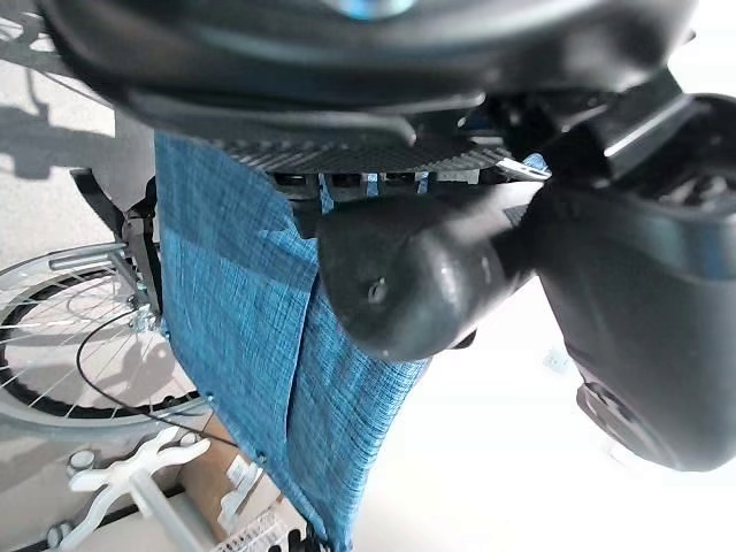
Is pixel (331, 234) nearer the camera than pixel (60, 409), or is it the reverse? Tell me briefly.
Pixel (331, 234), by the look of it.
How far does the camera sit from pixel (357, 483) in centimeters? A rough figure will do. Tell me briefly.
It's roughly 29 centimeters from the lens.
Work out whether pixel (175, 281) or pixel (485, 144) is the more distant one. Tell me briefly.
That's pixel (175, 281).
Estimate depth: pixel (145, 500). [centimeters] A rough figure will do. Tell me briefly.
106 centimeters or so.
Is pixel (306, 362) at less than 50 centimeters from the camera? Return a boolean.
true
